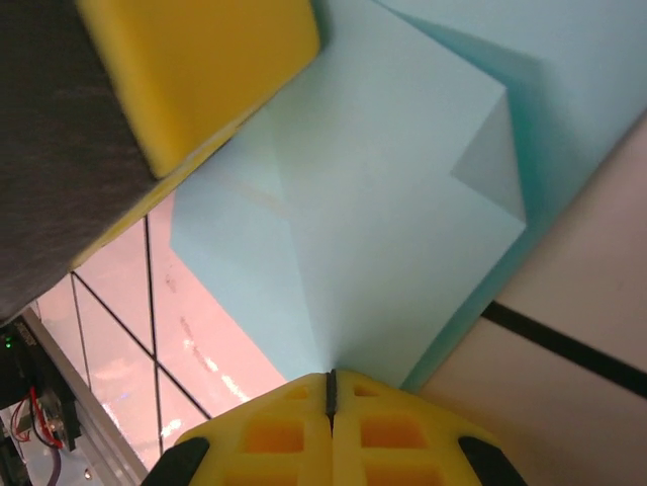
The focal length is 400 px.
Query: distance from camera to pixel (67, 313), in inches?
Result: 10.7 inches
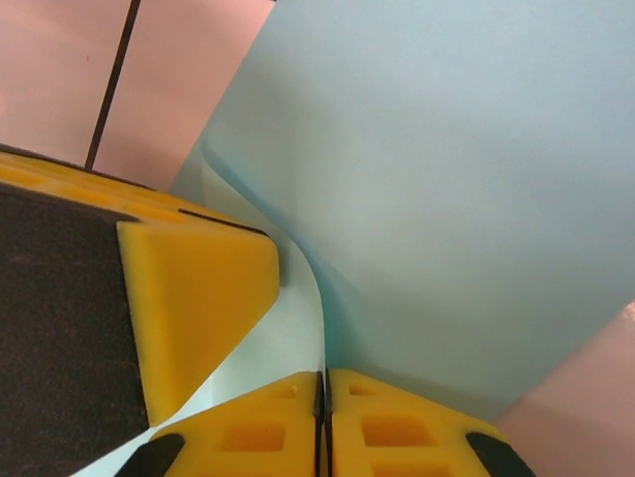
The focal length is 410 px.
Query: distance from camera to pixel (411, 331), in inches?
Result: 3.4 inches
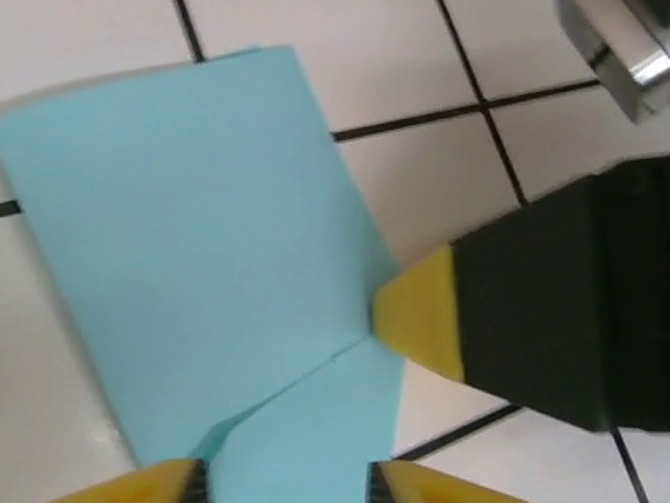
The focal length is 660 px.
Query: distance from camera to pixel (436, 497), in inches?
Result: 3.1 inches
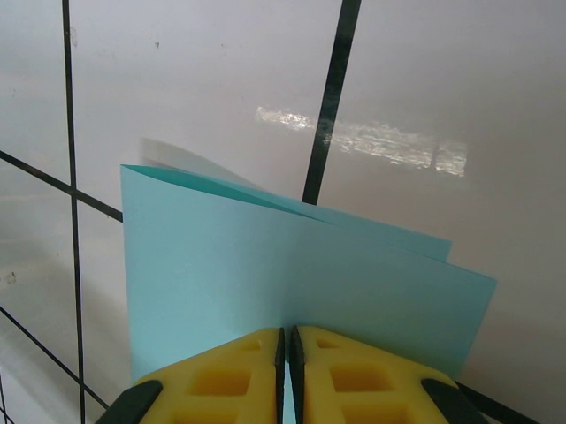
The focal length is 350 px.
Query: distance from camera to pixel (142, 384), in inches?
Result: 2.5 inches
